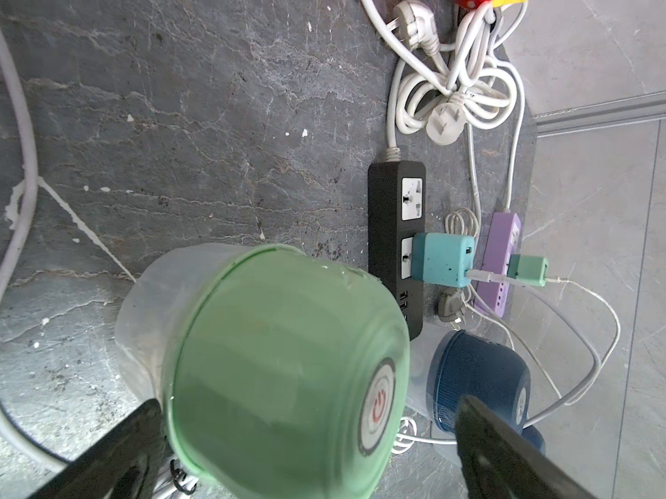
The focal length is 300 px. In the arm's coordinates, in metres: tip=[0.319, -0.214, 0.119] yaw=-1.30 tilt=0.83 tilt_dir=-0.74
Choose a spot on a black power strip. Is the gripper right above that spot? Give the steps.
Black power strip: pixel (392, 194)
Where the gripper would land: (188, 335)
Offset right in the image ≈ 0.162 m
Offset up in the image ≈ 0.085 m
Image right, in the arm's axes = (cos(yaw), sin(yaw)) = (cos(-1.30), sin(-1.30)) = (0.267, -0.964)
Image up, in the arm's axes = (-sin(yaw), cos(yaw)) = (0.964, 0.267)
Move = offset right · image right + offset up · image up = 0.162 · (0.267, -0.964) + 0.085 · (0.964, 0.267) = (0.125, -0.133) m
Goal = tip + move = (0.319, -0.214) + (0.125, -0.133) = (0.444, -0.347) m
Length of the move = √(0.125² + (-0.133)²) = 0.183 m
Lined up (within 0.02 m)? 0.183 ≥ 0.02, so no
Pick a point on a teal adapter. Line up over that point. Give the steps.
Teal adapter: pixel (444, 253)
Where the gripper would land: (188, 335)
Offset right in the image ≈ 0.187 m
Offset up in the image ≈ 0.038 m
Image right, in the arm's axes = (cos(yaw), sin(yaw)) = (cos(-1.30), sin(-1.30)) = (0.267, -0.964)
Image up, in the arm's axes = (-sin(yaw), cos(yaw)) = (0.964, 0.267)
Move = offset right · image right + offset up · image up = 0.187 · (0.267, -0.964) + 0.038 · (0.964, 0.267) = (0.087, -0.170) m
Goal = tip + move = (0.319, -0.214) + (0.087, -0.170) = (0.406, -0.384) m
Length of the move = √(0.087² + (-0.170)²) = 0.191 m
Lined up before the move (within 0.02 m)? 0.191 ≥ 0.02, so no
